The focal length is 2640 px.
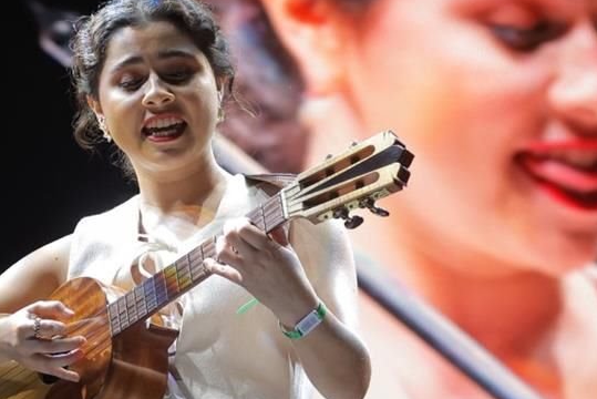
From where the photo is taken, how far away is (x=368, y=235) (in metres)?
6.59

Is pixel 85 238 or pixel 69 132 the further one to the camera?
pixel 69 132

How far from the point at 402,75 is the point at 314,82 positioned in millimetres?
226

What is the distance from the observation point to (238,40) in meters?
6.68

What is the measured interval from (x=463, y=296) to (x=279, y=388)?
2586 mm

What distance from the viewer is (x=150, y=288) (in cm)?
408

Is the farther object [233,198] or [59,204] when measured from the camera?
[59,204]

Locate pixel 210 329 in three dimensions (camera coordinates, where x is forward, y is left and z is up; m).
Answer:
(4.07, 0.13, -0.20)

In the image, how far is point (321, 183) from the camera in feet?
12.0

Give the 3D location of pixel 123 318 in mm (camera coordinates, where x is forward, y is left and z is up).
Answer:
(4067, 270, -184)

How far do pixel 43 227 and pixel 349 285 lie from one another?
268cm

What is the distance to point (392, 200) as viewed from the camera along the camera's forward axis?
21.6 ft

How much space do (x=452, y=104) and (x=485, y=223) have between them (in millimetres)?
308

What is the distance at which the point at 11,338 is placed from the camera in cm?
403

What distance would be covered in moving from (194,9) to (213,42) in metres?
0.06

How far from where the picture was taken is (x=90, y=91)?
455 cm

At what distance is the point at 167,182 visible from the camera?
4.39 meters

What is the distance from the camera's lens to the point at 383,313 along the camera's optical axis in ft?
21.4

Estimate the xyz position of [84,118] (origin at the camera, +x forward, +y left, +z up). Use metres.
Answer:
(4.86, 0.39, 0.15)

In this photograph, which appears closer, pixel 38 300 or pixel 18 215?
pixel 38 300

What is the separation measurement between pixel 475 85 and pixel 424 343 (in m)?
0.67
